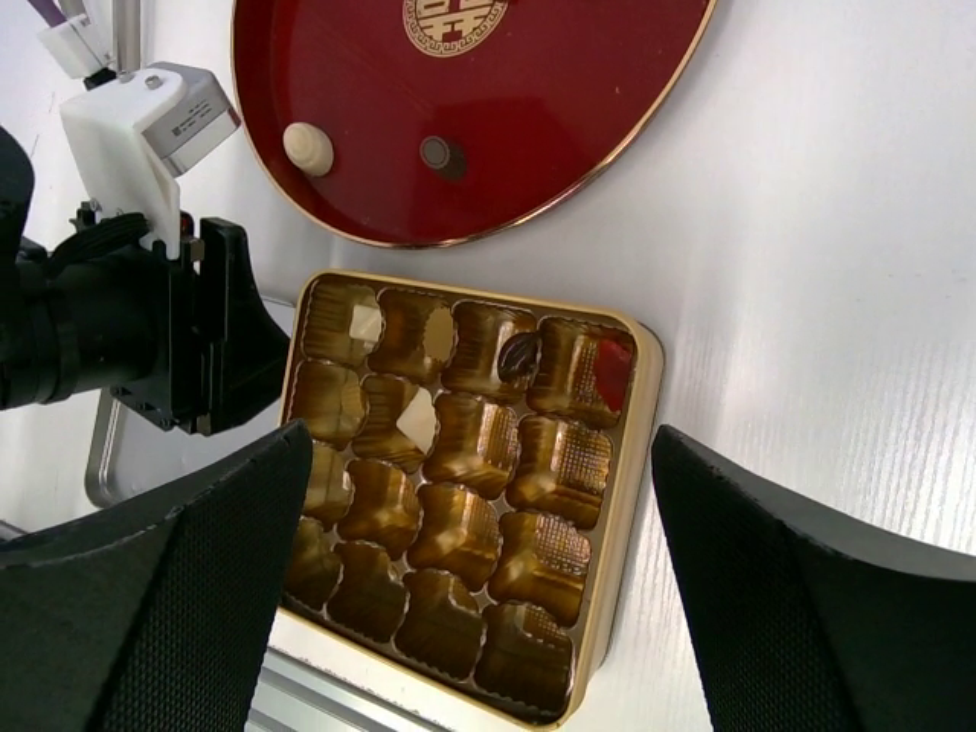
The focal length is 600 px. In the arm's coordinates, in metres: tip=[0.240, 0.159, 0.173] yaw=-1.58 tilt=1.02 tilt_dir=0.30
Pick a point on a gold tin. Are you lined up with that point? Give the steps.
Gold tin: pixel (462, 557)
Spot straight below the gripper: (599, 426)
Error right in the picture ≈ -0.073 m
Error up in the picture ≈ -0.067 m
Picture right, in the arm's axes = (cos(yaw), sin(yaw)) = (cos(-1.58), sin(-1.58)) = (-0.009, -1.000)
Picture up, in the arm's axes = (-sin(yaw), cos(yaw)) = (1.000, -0.009)
Move = error right · picture right + error up · picture up = -0.073 · (-0.009, -1.000) + (-0.067) · (1.000, -0.009) = (-0.066, 0.074) m
Goal = tip + move = (0.240, 0.159) + (-0.066, 0.074) = (0.174, 0.233) m
Distance to move = √((-0.066)² + 0.074²) = 0.099 m
Lined up (within 0.02 m)? 0.099 ≥ 0.02, so no
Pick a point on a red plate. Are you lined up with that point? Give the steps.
Red plate: pixel (537, 90)
Spot straight below the gripper: (599, 426)
Error right in the picture ≈ -0.044 m
Error up in the picture ≈ 0.175 m
Picture right, in the arm's axes = (cos(yaw), sin(yaw)) = (cos(-1.58), sin(-1.58)) = (-0.009, -1.000)
Picture up, in the arm's axes = (-sin(yaw), cos(yaw)) = (1.000, -0.009)
Move = error right · picture right + error up · picture up = -0.044 · (-0.009, -1.000) + 0.175 · (1.000, -0.009) = (0.175, 0.042) m
Goal = tip + move = (0.240, 0.159) + (0.175, 0.042) = (0.415, 0.201) m
Distance to move = √(0.175² + 0.042²) = 0.180 m
Lined up (within 0.02 m)? 0.180 ≥ 0.02, so no
